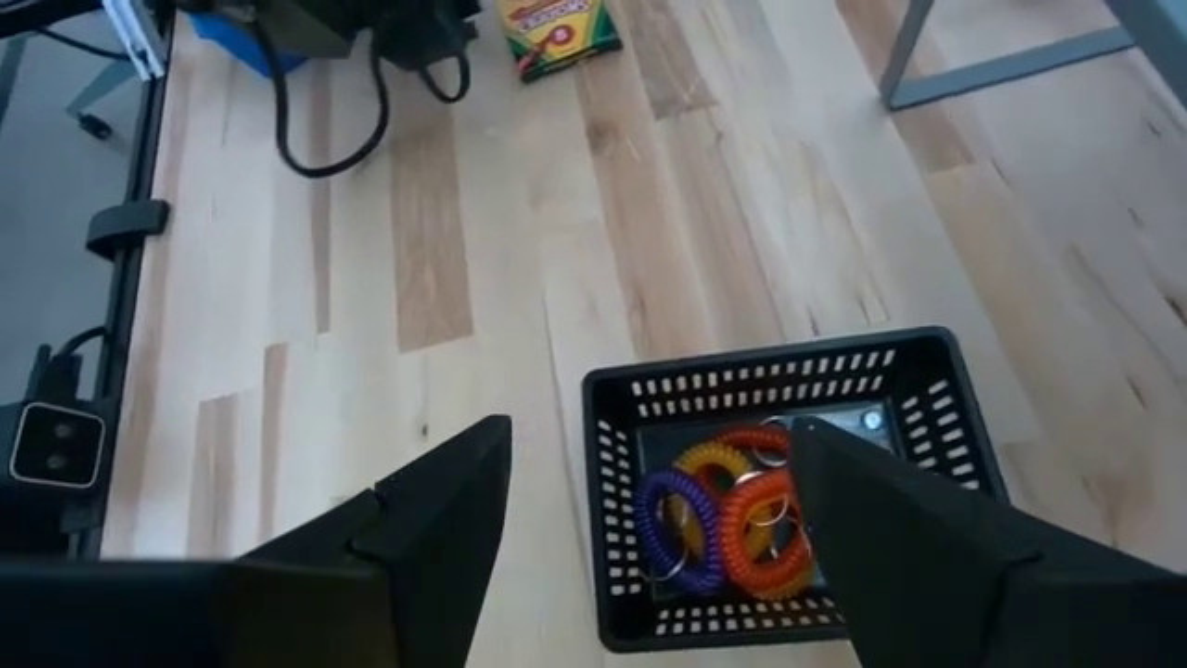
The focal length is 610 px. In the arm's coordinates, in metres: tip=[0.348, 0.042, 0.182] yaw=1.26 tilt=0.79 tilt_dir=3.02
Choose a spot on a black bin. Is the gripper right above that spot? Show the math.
Black bin: pixel (664, 401)
Where the gripper would land: (691, 536)
Error right in the image: about -0.009 m
Error up in the image: about 0.060 m
Image right, in the arm's axes = (cos(yaw), sin(yaw)) = (cos(1.26), sin(1.26)) = (0.306, 0.952)
Image up, in the arm's axes = (-sin(yaw), cos(yaw)) = (-0.952, 0.306)
Move = error right * image right + error up * image up = -0.009 * (0.306, 0.952) + 0.060 * (-0.952, 0.306) = (-0.060, 0.010) m
Goal = tip + move = (0.348, 0.042) + (-0.060, 0.010) = (0.288, 0.052) m
Length of the move = sqrt((-0.060)^2 + 0.010^2) = 0.061 m
Lined up (within 0.02 m)? 0.061 >= 0.02, so no
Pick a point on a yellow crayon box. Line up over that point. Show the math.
Yellow crayon box: pixel (559, 30)
Where the gripper would land: (691, 536)
Error right in the image: about -0.069 m
Error up in the image: about 0.327 m
Image right, in the arm's axes = (cos(yaw), sin(yaw)) = (cos(1.26), sin(1.26)) = (0.306, 0.952)
Image up, in the arm's axes = (-sin(yaw), cos(yaw)) = (-0.952, 0.306)
Move = error right * image right + error up * image up = -0.069 * (0.306, 0.952) + 0.327 * (-0.952, 0.306) = (-0.332, 0.034) m
Goal = tip + move = (0.348, 0.042) + (-0.332, 0.034) = (0.016, 0.076) m
Length of the move = sqrt((-0.332)^2 + 0.034^2) = 0.334 m
Lined up before the move (within 0.02 m)? 0.334 >= 0.02, so no
